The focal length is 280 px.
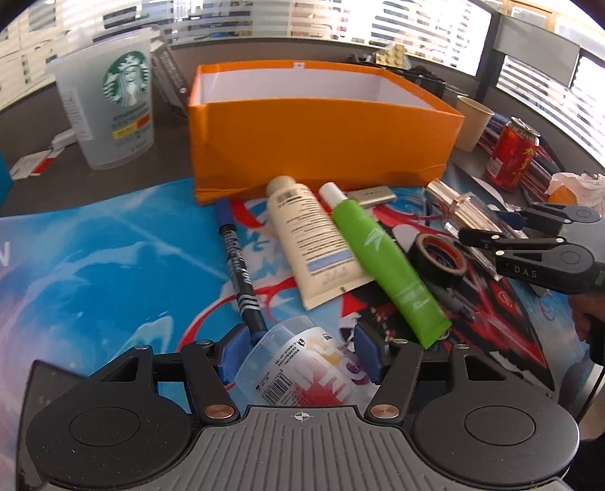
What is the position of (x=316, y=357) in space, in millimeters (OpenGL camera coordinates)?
(6, -41, -113)

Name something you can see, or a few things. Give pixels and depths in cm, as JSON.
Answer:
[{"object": "printed label", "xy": [303, 366], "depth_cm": 11.3}, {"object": "lighter", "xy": [373, 195], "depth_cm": 27.9}, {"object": "cream tube", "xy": [310, 234], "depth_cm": 21.2}, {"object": "black pen", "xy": [238, 257], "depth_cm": 21.1}, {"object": "green tube", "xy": [386, 261], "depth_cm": 20.7}, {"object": "open orange box", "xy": [321, 140], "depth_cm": 23.5}]

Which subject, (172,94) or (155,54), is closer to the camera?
(155,54)

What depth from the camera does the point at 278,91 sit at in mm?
361

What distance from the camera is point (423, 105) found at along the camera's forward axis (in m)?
0.31

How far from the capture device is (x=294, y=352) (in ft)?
0.38

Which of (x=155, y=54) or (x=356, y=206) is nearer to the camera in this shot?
(x=356, y=206)

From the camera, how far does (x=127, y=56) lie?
0.690 ft

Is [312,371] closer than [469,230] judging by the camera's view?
Yes

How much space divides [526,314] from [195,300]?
0.972 ft

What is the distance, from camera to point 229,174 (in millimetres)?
239

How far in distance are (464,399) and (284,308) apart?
0.15 meters

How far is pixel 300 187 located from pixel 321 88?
0.25m

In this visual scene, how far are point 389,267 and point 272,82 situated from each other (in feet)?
1.04

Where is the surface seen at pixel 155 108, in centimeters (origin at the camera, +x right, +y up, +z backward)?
(-26.5, 27.3, -40.4)

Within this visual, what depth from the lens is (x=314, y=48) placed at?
413 mm

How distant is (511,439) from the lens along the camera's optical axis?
40 mm

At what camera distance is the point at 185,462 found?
41mm
